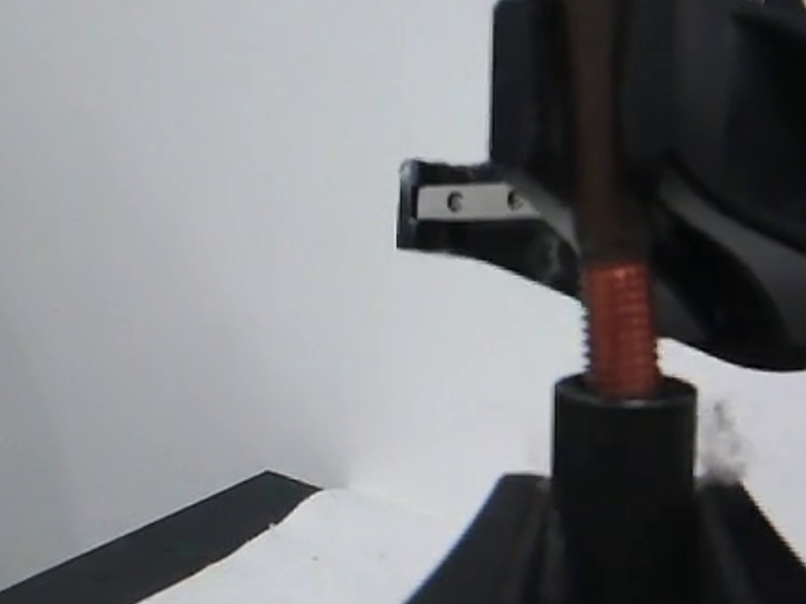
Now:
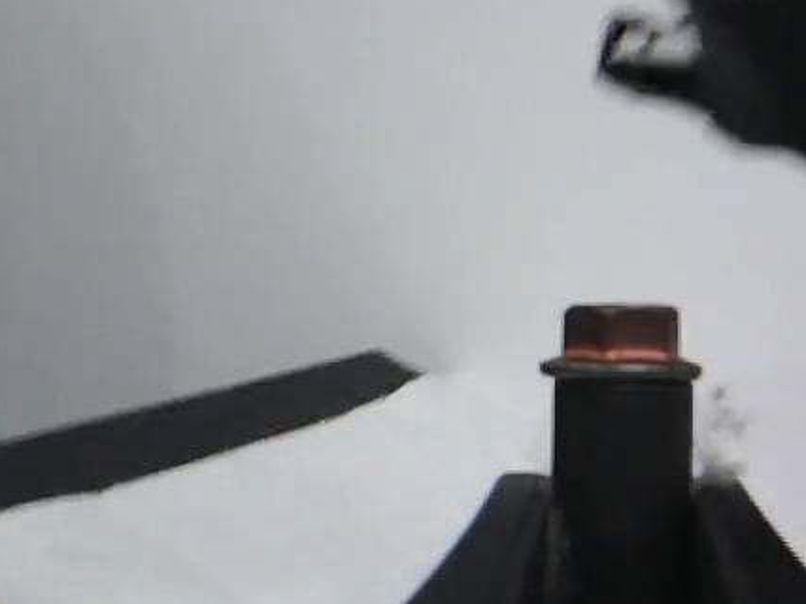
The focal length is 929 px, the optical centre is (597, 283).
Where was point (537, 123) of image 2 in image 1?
hidden
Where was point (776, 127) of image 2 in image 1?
moved
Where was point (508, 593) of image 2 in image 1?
on the gripper
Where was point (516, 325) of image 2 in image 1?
[408, 421]
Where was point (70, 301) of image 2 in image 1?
out of view
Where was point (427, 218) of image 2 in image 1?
[300, 327]
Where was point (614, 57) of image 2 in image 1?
moved
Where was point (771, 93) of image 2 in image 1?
moved
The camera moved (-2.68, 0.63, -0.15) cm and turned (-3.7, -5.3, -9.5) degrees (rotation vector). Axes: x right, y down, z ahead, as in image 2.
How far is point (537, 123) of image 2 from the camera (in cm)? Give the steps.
Match in image 1: hidden, so can't triangulate
Depth: about 72.9 cm
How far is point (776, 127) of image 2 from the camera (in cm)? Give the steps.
Match in image 1: it moved, so can't triangulate
Depth: about 19.1 cm
